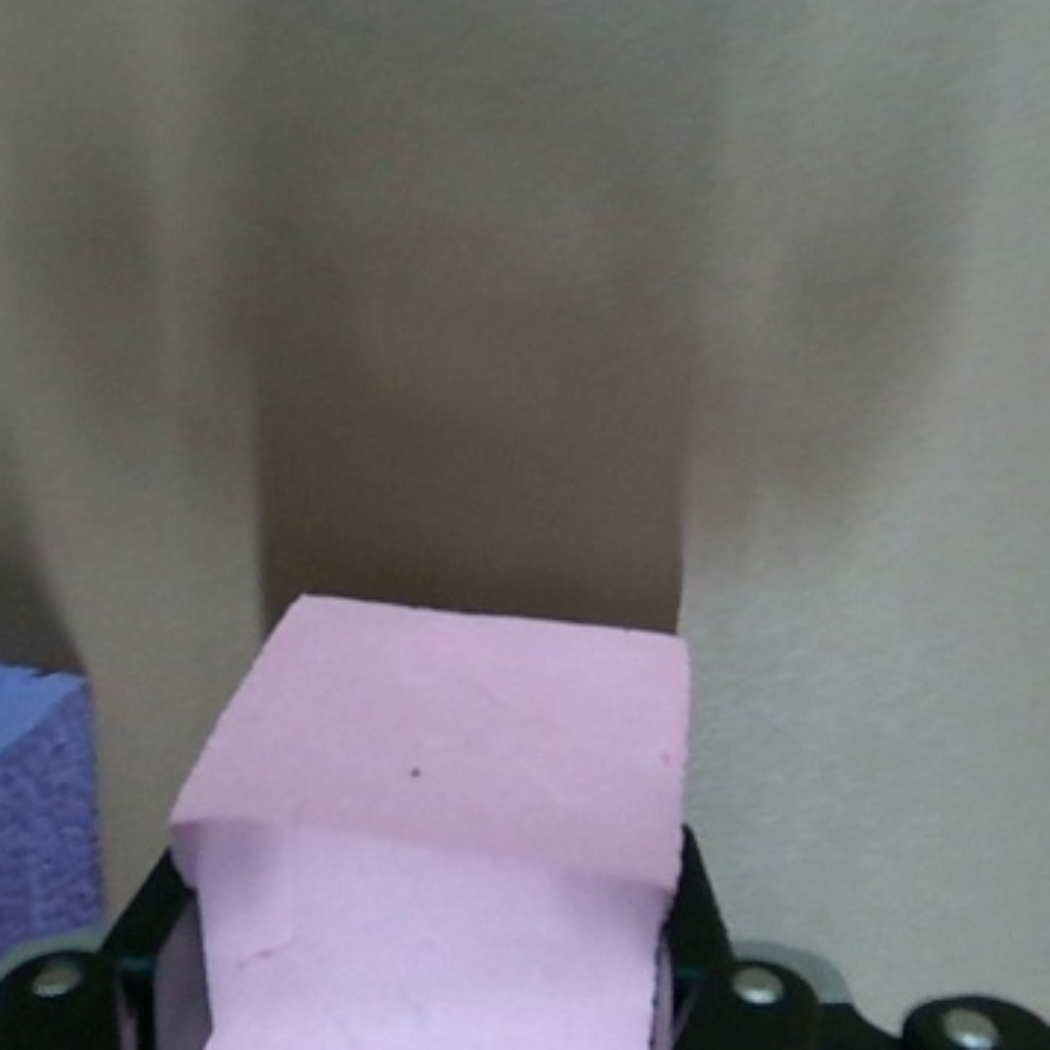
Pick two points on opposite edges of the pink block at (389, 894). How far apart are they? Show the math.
Physical size ≈ 5.4 cm
Opposite edges: (194, 883), (666, 911)
Size in pixels = √((666 − 194)² + (911 − 883)²) = 473 px
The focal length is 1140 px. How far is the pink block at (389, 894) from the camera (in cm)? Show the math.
Distance = focal length × physical size ÷ size in pixels = 1140 × 5.4 ÷ 473 = 13.0 cm
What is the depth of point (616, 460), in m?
0.18
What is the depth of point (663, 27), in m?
0.16
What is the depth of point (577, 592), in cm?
19.1
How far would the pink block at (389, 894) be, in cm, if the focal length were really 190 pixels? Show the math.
Distance = focal length × physical size ÷ size in pixels = 190 × 5.4 ÷ 473 = 2.2 cm
